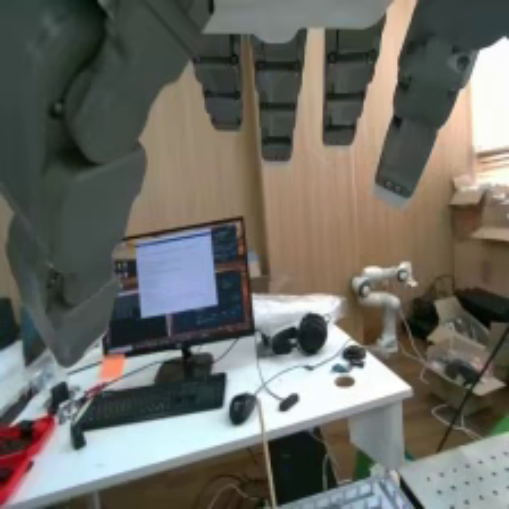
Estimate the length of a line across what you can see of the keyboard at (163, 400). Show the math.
Real size ≈ 42.9 cm
Opposite edges: (85, 413), (224, 390)
Size in the image = √((224 − 85)² + (413 − 390)²) = 141 px
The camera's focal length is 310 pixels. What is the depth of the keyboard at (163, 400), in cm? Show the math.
Distance = focal length × real size / size in the image = 310 × 42.9 / 141 = 94.3 cm
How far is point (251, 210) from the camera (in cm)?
279.1
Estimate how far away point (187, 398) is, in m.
0.934
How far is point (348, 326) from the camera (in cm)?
278.9
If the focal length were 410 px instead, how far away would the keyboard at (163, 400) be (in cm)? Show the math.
Distance = focal length × real size / size in the image = 410 × 42.9 / 141 = 124.7 cm
